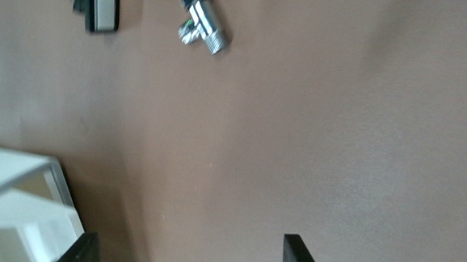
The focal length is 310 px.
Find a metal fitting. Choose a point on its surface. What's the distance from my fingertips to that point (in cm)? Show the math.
Where the fingertips would meet: at (191, 251), depth ≈ 16.4 cm
Metal fitting: at (204, 25), depth ≈ 26.8 cm
Forward = object depth - fingertip depth = 26.8 - 16.4 = 10.4 cm
Right of the fingertips ≈ 0.4 cm
Down from the fingertips ≈ -15.5 cm
Straight-line distance = √(forward² + right² + down²) = √(10.4² + 0.4² + (-15.5)²) = 18.7 cm
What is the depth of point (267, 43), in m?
0.263
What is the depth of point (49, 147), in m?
0.530
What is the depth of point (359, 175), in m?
0.259
